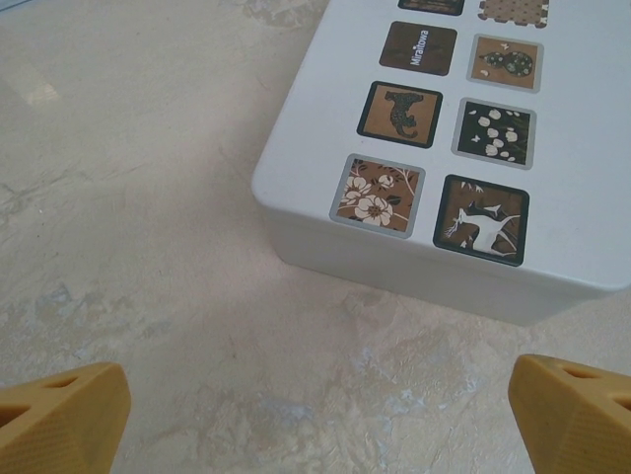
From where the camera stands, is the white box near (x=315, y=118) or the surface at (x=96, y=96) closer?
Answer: The white box near (x=315, y=118) is the nearer one.
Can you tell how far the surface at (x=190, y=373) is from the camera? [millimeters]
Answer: Roughly 237 mm.
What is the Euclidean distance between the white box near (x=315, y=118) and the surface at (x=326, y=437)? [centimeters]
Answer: Straight line: 17.8 cm.
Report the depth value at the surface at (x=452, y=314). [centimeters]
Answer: Roughly 24.1 cm from the viewpoint.
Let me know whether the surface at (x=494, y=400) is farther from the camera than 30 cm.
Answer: no
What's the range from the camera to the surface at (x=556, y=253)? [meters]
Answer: I'd say 0.167 m.
